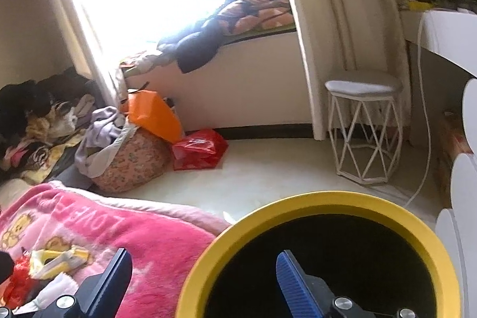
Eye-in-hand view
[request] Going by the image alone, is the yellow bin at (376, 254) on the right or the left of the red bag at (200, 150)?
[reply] Right
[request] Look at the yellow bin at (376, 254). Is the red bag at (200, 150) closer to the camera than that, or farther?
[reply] Farther
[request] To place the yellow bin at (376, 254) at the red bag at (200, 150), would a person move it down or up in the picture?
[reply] Up
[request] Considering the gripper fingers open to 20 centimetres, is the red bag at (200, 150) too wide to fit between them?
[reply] Yes
